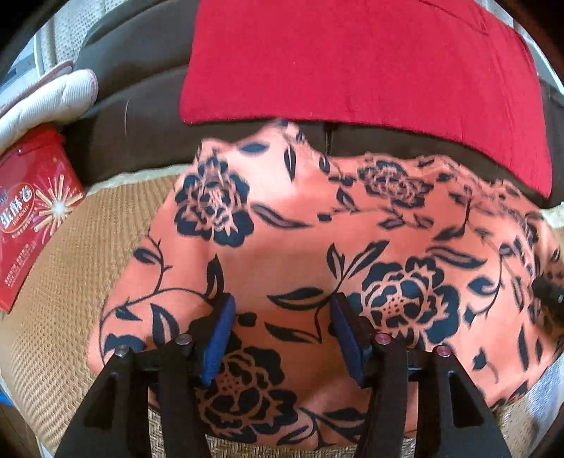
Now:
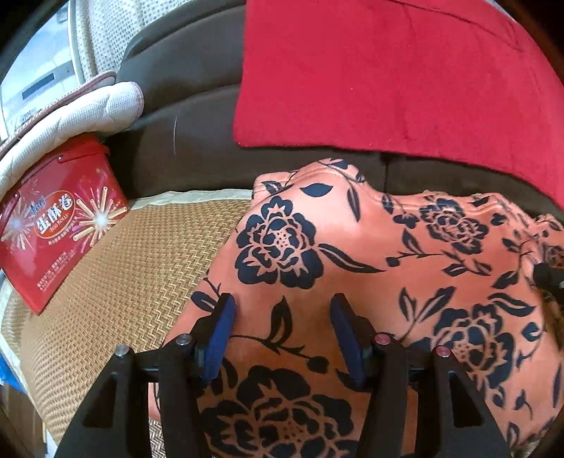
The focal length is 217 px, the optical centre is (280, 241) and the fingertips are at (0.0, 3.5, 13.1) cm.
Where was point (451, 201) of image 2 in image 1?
[393, 163]
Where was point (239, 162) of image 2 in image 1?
[185, 139]
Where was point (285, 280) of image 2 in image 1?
[217, 239]
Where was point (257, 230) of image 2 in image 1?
[195, 190]
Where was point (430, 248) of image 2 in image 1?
[365, 204]
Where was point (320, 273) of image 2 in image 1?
[250, 232]
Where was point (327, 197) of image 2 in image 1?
[263, 158]
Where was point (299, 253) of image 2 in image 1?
[230, 213]
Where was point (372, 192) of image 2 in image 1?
[310, 153]
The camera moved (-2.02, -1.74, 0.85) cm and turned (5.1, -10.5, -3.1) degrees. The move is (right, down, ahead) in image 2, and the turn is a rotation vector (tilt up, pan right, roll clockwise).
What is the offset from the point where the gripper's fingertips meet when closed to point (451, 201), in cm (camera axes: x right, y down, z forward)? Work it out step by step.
Match in image 1: (393, 163)
Lens distortion: too large to triangulate
Estimated depth: about 18.2 cm
Right of the camera: about 19.0 cm
Down from the camera: about -4.4 cm
From the fingertips = (right, down, depth) - fingertips = (19.0, -4.4, 18.2) - (0.0, 3.5, 13.1) = (19.0, -7.9, 5.1) cm
Would closing now pinch that exact spot? no
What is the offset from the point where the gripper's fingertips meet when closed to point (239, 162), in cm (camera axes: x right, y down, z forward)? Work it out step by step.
Match in image 1: (185, 139)
Lens distortion: too large to triangulate
Estimated depth: about 31.8 cm
Right of the camera: about -6.4 cm
Down from the camera: about -12.3 cm
From the fingertips = (right, down, depth) - fingertips = (-6.4, -12.3, 31.8) - (0.0, 3.5, 13.1) = (-6.4, -15.8, 18.7) cm
Would closing now pinch that exact spot? no
